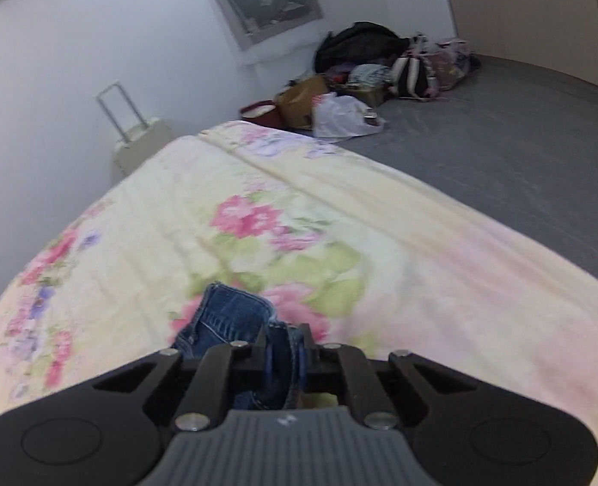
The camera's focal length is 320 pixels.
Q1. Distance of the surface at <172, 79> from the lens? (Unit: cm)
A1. 177.0

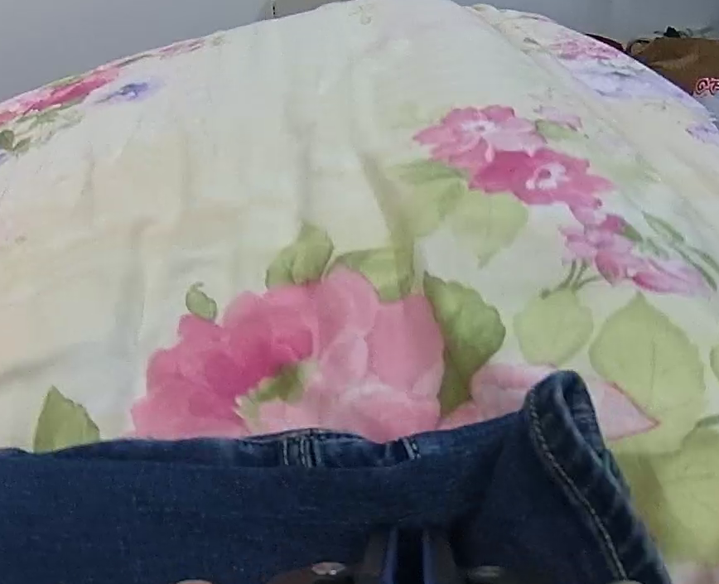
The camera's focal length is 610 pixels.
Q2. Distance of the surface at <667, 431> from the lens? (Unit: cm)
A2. 16.6

